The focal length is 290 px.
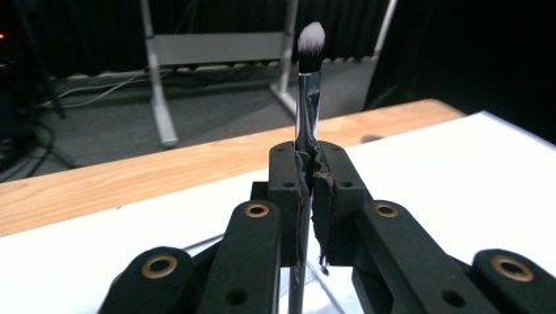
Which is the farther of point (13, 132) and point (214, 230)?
point (13, 132)

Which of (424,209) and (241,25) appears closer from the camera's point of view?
(424,209)

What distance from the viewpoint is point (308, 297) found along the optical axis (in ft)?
0.700

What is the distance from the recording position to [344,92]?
202.6cm

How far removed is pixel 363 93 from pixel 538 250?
1889mm

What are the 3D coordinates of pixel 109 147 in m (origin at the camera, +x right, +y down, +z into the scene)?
(-0.756, -0.046, 1.270)

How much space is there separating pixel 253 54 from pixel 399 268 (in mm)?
1648

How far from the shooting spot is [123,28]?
1.683m

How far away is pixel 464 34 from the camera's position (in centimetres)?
117.6

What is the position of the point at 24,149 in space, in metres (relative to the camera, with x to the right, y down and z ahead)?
(-1.032, -0.031, 1.148)

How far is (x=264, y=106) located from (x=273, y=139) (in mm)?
1344

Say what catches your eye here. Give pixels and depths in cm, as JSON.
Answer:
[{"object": "brush", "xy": [310, 79], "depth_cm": 9.8}]

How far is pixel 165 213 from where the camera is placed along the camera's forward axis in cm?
26.2

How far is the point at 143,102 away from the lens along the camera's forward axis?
1.600 m

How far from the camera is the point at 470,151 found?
40.8 cm

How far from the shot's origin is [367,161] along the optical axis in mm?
360

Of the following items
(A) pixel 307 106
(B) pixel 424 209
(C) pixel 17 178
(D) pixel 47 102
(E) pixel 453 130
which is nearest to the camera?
(A) pixel 307 106

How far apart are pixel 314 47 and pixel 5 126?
140.7 centimetres
